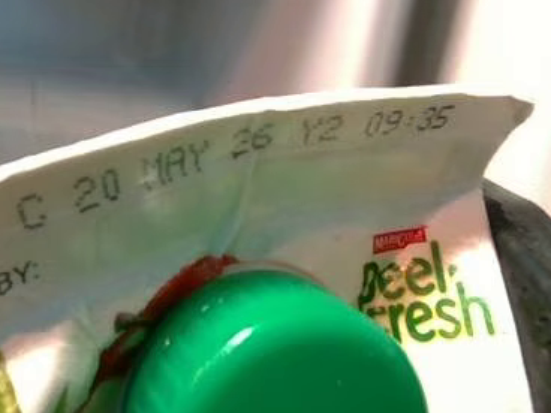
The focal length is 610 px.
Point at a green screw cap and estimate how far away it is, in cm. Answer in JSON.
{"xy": [276, 397], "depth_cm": 5.9}
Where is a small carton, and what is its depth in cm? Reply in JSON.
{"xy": [222, 249], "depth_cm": 6.9}
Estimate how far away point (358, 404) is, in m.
0.062
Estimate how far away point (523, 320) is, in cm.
7.2
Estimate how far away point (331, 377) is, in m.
0.060
